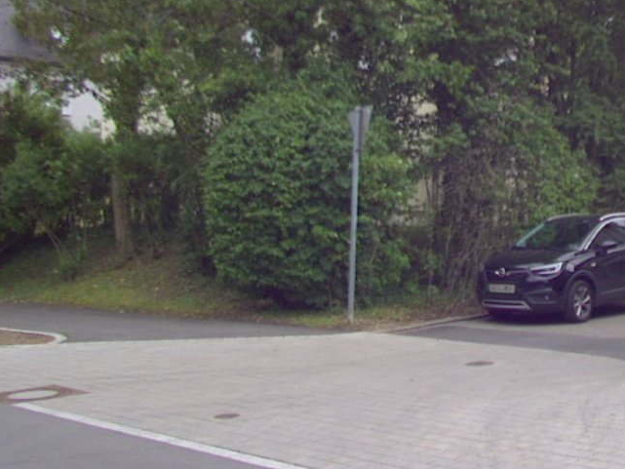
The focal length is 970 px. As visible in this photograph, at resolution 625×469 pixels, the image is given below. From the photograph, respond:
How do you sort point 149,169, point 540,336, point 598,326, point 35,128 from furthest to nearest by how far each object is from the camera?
point 35,128
point 149,169
point 598,326
point 540,336

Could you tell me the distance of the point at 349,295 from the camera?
15489mm

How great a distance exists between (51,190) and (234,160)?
26.7 ft

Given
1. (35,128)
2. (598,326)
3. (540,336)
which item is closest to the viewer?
(540,336)

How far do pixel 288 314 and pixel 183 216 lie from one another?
500 cm

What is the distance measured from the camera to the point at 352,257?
593 inches

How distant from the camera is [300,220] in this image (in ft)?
48.8

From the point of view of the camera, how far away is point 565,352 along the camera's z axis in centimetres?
1157

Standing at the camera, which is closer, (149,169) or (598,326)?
(598,326)

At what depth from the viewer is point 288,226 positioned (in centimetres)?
1491

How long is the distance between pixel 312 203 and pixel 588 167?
6.03 meters

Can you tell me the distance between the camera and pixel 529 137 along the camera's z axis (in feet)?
55.5

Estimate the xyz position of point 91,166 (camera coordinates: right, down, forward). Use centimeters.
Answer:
(-487, -151, 2303)

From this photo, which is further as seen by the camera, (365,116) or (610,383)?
(365,116)

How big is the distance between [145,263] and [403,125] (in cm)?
668

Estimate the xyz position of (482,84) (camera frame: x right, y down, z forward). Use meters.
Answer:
(3.18, -2.74, 17.91)

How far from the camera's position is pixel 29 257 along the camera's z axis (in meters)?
26.1

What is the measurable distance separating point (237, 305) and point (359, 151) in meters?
4.64

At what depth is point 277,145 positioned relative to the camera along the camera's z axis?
1509 centimetres

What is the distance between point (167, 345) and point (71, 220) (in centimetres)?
1559

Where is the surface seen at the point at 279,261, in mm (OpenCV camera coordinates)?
(-468, 401, 15286)

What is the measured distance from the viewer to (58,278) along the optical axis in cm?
2304

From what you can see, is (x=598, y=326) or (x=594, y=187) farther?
(x=594, y=187)
